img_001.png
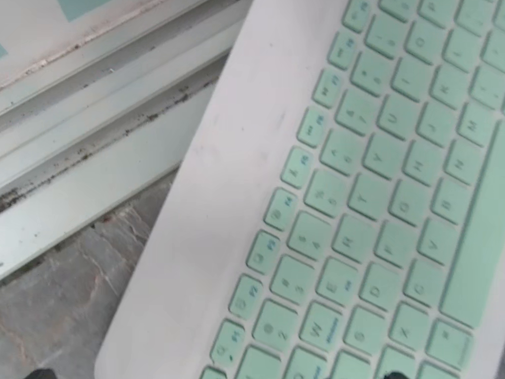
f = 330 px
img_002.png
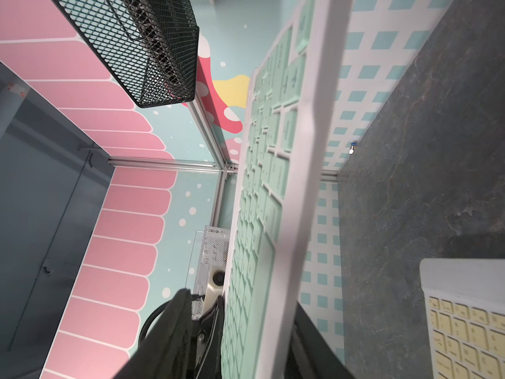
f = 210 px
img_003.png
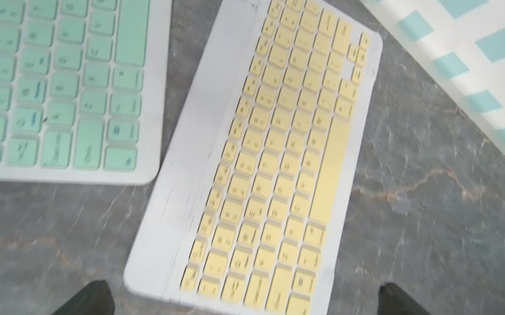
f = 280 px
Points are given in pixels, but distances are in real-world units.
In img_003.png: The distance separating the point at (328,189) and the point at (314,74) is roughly 9.1cm.
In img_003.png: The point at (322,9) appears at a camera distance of 24.0cm.
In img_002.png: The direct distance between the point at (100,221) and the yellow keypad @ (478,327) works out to 102.0cm.
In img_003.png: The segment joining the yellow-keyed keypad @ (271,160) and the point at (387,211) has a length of 12.0cm.
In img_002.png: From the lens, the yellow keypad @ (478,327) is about 19.1cm away.
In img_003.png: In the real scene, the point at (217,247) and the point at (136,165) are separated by 7.6cm, point to point.
